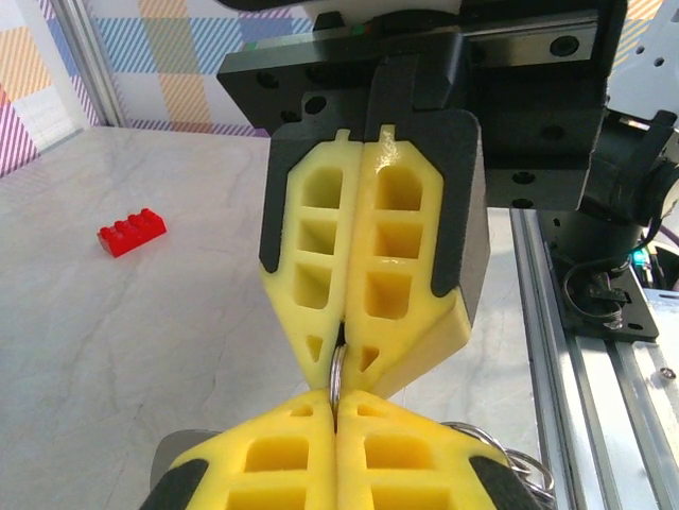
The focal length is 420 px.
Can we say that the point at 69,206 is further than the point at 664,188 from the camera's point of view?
Yes

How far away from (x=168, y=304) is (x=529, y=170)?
0.348 metres

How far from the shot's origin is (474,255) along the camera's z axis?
9.7 centimetres

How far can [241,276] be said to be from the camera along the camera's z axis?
1.362ft

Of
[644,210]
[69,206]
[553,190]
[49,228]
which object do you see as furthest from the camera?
[69,206]

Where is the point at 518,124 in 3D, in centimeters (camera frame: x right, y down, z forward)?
(5.0, -3.5, 11.2)

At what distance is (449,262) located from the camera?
0.086m

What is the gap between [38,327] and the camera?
0.371 meters

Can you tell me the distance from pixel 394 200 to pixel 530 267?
365 millimetres

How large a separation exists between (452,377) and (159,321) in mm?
255

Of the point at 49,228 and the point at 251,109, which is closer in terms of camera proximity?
the point at 251,109

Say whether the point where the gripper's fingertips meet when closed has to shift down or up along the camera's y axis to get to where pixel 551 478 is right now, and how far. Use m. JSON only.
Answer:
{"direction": "down", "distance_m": 0.100}

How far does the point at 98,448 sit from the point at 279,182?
10.81 inches

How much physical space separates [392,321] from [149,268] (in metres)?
0.397

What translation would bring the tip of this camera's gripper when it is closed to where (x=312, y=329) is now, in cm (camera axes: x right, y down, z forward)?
(-0.6, -1.8, 0.6)

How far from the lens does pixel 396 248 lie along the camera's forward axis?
9.8cm

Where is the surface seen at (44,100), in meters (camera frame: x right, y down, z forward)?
(-0.478, -0.257, 0.680)

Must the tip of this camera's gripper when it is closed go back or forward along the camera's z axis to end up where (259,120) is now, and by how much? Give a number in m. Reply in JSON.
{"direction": "forward", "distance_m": 0.041}

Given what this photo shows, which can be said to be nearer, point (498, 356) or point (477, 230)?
point (477, 230)

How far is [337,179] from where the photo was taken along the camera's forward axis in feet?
0.336

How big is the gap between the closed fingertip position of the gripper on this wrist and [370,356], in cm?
1.5

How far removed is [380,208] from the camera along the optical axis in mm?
95

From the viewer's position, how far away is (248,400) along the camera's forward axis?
12.11 inches

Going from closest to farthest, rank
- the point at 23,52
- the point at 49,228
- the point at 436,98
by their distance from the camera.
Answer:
the point at 436,98, the point at 49,228, the point at 23,52

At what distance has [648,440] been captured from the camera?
273mm

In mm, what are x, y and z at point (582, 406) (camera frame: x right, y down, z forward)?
(179, 107, 295)

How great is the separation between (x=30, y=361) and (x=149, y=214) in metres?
0.192
